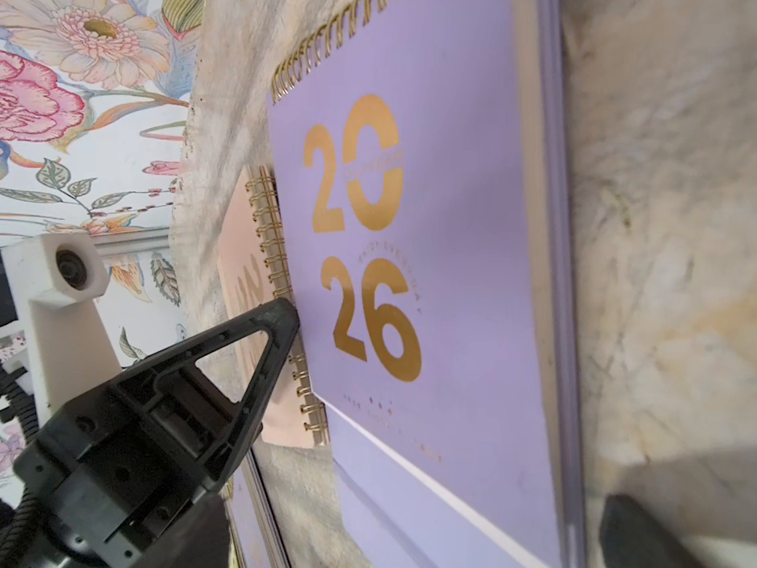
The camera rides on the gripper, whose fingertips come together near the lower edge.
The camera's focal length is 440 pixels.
Q: Is the gold spiral located at <314, 50> less than 100 millimetres from where the fingers end? (yes/no)
A: no
